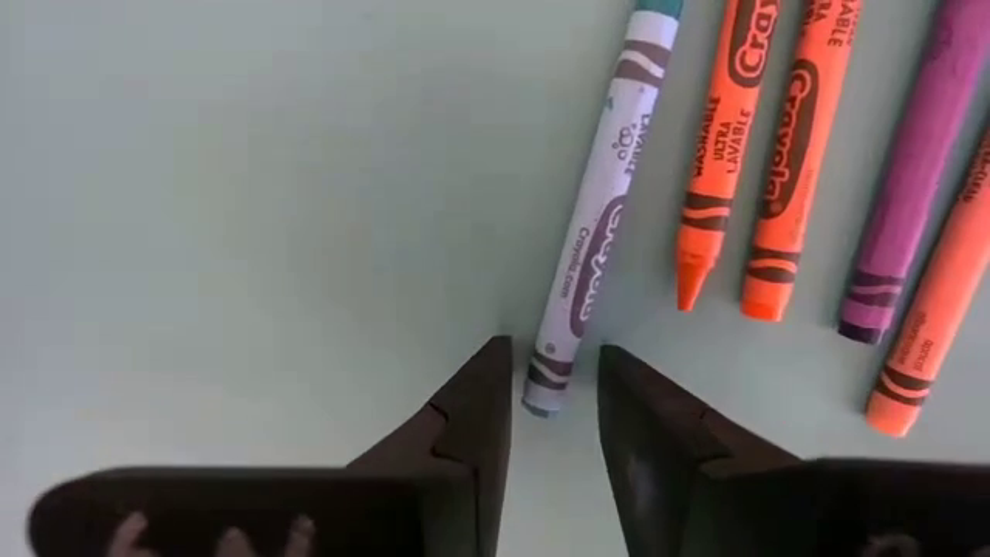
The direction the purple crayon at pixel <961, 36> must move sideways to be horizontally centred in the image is left.
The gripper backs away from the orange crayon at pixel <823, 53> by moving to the left.
